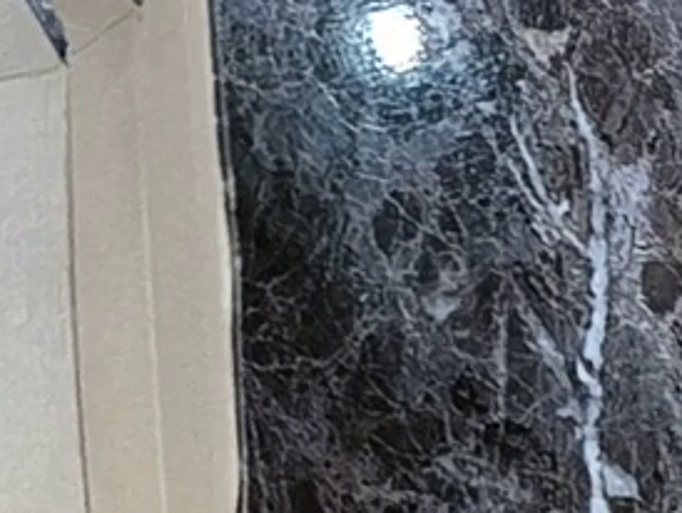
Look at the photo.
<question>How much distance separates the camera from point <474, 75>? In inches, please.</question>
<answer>I'd estimate 10.5 inches.</answer>
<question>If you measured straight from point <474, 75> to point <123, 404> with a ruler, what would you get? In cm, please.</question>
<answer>The distance is about 15.0 centimetres.</answer>
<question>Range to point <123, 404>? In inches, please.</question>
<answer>I'd estimate 10.0 inches.</answer>
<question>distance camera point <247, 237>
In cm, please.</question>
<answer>Somewhere near 26.7 centimetres.</answer>
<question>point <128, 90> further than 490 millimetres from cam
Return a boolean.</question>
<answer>false</answer>
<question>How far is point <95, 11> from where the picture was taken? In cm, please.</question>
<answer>It's 27.1 centimetres away.</answer>
